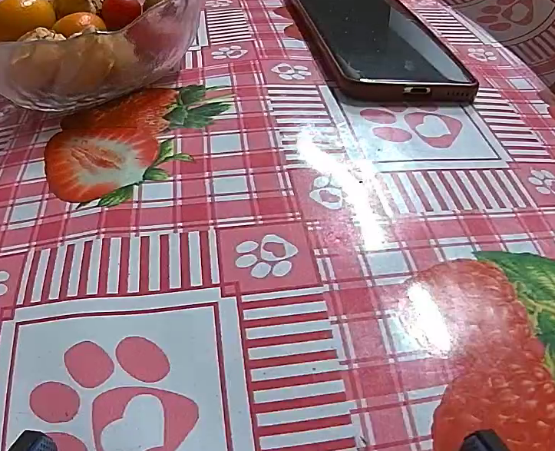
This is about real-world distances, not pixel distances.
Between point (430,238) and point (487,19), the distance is 23.3 centimetres.
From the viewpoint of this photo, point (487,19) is 29.5 centimetres away.
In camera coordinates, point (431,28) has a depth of 28.8 centimetres.
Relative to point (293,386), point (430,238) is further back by 3.8 centimetres.
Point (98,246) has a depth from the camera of 14.7 centimetres.
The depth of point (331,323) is 13.0 centimetres.
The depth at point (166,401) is 11.2 centimetres.
